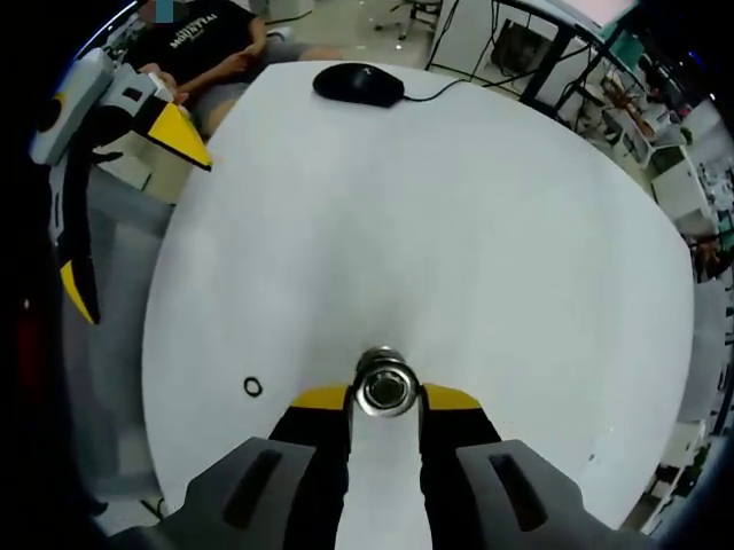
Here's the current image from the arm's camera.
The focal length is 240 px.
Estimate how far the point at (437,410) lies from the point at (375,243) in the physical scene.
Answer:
I'd say 14.2 cm.
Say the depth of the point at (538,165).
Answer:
It's 21.8 cm away.
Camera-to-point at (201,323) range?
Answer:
Its depth is about 18.0 cm.
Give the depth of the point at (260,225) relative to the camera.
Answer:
Roughly 19.7 cm.
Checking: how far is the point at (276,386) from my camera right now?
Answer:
Roughly 17.4 cm.
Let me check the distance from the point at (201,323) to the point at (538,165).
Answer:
Close to 39.7 cm.
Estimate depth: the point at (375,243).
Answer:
Roughly 19.6 cm from the viewpoint.
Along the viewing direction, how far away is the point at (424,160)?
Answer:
21.1 cm or so.
